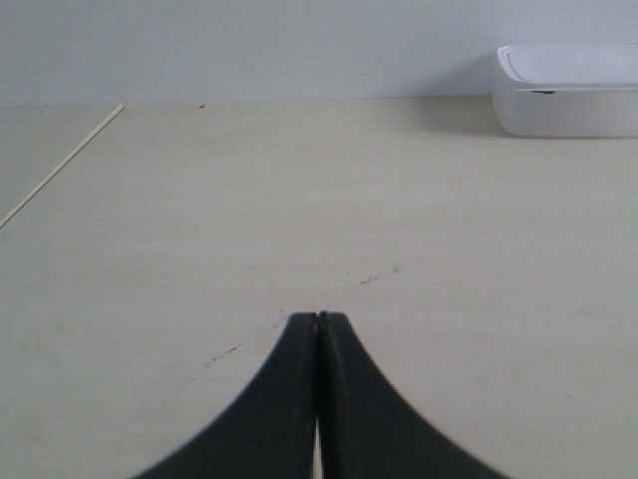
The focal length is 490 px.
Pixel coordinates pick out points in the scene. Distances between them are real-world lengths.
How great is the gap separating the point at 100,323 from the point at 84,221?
0.148 m

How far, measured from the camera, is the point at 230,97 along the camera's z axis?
0.682m

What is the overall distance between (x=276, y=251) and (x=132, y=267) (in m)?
0.121

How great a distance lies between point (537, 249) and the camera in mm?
392

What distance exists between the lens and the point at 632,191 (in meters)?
0.447

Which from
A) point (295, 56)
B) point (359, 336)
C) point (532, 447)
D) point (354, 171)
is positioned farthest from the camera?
point (295, 56)

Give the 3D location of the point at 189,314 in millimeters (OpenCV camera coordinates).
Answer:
(-94, 72, 363)

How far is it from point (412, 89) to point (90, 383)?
1.672 ft

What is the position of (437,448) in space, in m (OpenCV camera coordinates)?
(0.016, 0.031, 0.066)

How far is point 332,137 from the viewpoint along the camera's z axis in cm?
58.0

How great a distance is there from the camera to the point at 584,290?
1.158 feet

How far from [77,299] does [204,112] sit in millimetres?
354

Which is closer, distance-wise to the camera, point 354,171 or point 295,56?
point 354,171

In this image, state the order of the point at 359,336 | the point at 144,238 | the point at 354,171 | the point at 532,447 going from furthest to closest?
the point at 354,171 > the point at 144,238 > the point at 359,336 > the point at 532,447

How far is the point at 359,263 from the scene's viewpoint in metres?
0.394

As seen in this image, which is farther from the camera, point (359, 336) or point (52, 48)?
point (52, 48)

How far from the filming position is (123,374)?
0.324 meters

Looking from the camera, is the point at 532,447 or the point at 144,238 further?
the point at 144,238

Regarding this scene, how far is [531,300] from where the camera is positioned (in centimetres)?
34.9

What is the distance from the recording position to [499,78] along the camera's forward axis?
0.543 meters

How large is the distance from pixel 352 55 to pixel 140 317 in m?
0.425

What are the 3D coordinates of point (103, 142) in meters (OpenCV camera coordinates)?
(-0.266, -0.093, 0.613)

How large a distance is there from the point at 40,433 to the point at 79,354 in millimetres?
58
